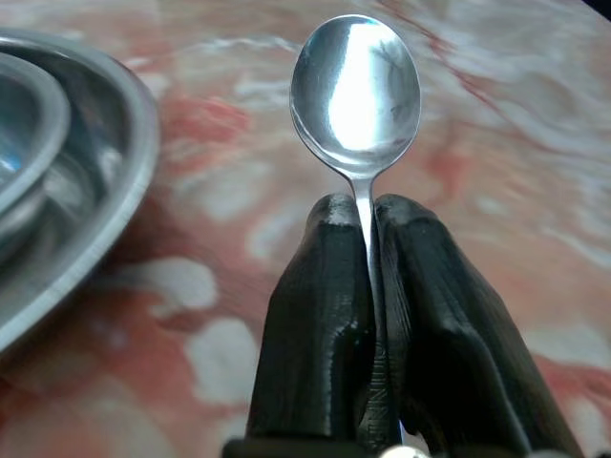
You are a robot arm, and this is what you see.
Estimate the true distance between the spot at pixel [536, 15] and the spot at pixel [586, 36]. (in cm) Roughly 5.4 cm
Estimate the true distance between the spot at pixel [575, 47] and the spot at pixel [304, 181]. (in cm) Roughly 30.8 cm
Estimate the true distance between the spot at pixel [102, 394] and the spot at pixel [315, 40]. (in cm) Roughly 12.6 cm
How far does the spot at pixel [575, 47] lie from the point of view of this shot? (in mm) Roughly 330 mm
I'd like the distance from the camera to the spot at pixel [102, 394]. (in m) Roughly 0.114 m
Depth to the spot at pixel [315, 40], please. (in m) Roughly 0.119 m
